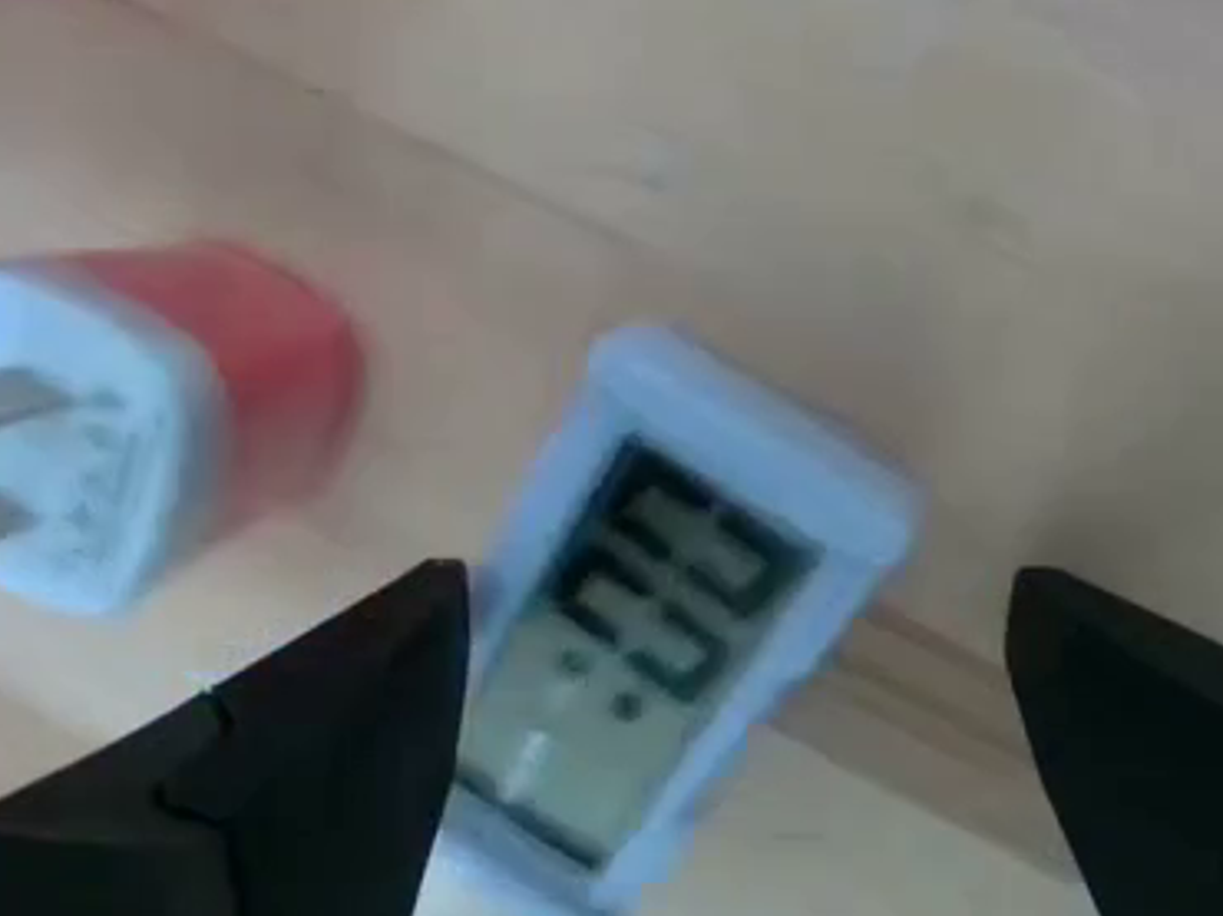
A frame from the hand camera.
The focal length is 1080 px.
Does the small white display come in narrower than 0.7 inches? no
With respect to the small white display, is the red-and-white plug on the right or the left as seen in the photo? left
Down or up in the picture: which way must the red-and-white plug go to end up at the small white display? down
